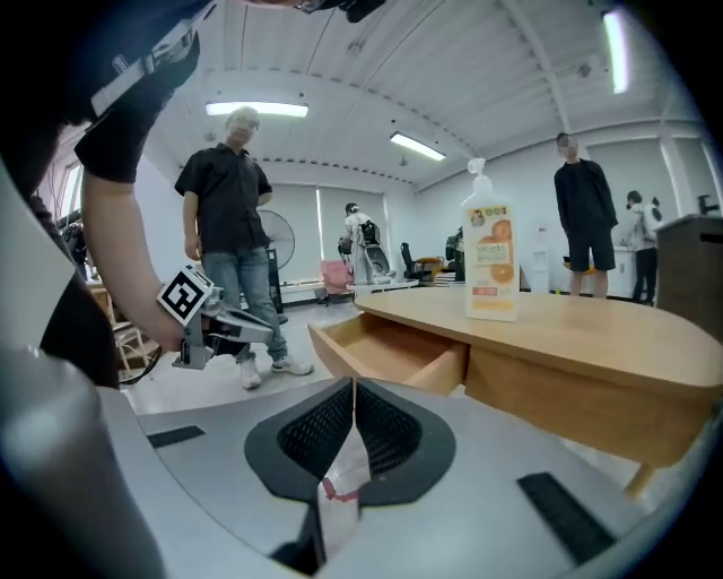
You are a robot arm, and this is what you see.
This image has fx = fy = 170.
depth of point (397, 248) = 4.30 m
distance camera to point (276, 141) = 2.15 m
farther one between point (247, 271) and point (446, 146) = point (446, 146)
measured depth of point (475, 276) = 0.26 m
